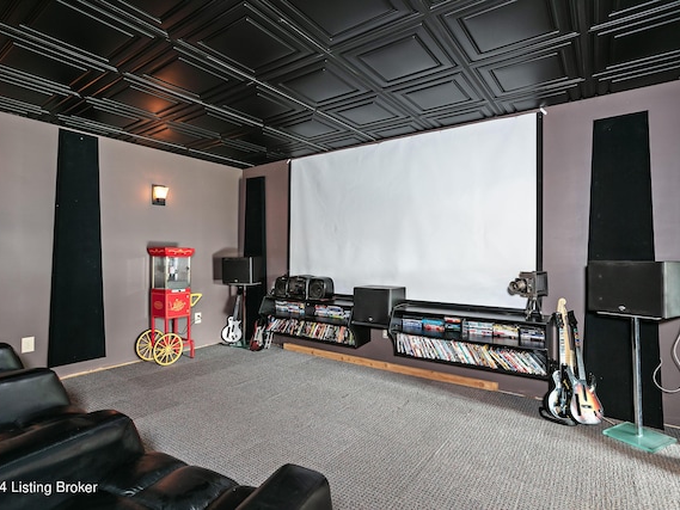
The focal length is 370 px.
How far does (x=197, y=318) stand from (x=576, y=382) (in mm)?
4264

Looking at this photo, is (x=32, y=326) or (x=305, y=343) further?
(x=305, y=343)

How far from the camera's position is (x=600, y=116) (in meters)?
2.98

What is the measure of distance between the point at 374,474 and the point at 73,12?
3063 mm

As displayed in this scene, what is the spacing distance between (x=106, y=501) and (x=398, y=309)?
283 centimetres

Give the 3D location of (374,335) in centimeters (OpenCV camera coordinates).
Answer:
(39, 90, 420)

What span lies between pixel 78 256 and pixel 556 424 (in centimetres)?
460

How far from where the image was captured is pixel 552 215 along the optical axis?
10.4 feet

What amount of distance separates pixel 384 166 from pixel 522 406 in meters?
2.68

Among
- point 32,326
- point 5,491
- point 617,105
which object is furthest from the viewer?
point 32,326

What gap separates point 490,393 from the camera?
3.34 metres

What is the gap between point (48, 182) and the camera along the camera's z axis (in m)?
3.71

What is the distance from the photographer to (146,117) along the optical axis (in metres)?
3.59

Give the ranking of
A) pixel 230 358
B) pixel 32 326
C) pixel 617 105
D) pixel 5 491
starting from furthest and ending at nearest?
1. pixel 230 358
2. pixel 32 326
3. pixel 617 105
4. pixel 5 491

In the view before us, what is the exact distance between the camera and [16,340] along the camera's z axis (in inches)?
139

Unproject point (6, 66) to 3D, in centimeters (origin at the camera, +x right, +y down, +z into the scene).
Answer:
(-234, -132, 266)

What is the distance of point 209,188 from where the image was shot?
5155mm

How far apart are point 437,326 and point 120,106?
3469mm

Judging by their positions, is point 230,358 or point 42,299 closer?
point 42,299

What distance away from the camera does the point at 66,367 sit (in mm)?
3830

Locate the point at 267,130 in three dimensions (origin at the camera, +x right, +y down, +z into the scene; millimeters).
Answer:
(-761, -1299, 3925)

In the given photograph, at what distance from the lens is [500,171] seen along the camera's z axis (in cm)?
342

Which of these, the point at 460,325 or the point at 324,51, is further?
the point at 460,325
